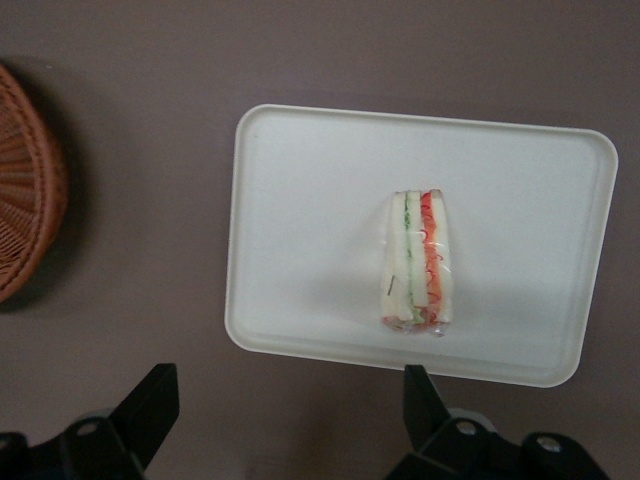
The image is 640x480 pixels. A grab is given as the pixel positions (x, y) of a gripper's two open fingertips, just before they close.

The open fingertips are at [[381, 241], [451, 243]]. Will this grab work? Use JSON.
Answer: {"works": true}

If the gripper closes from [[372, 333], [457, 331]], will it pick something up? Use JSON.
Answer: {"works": false, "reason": "slips"}

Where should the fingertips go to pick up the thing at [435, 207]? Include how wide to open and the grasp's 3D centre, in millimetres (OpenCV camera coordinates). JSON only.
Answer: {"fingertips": [[373, 264], [458, 264]], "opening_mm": 83, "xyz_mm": [92, 19, 387]}

